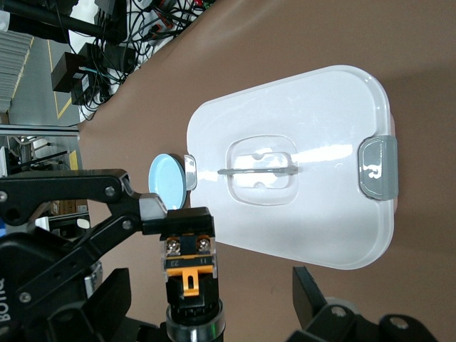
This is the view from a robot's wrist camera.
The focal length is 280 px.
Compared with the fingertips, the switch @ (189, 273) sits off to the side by 0.9 centimeters to the left.
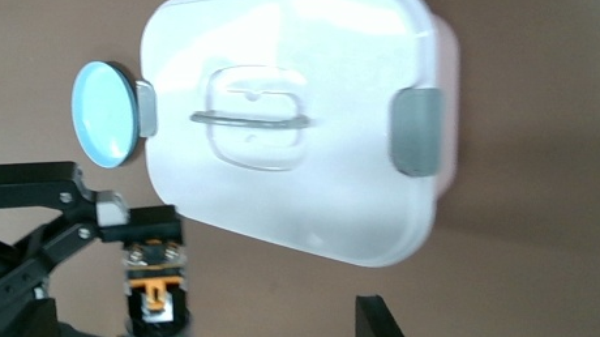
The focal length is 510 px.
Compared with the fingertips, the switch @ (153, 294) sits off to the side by 2.8 centimeters to the left.
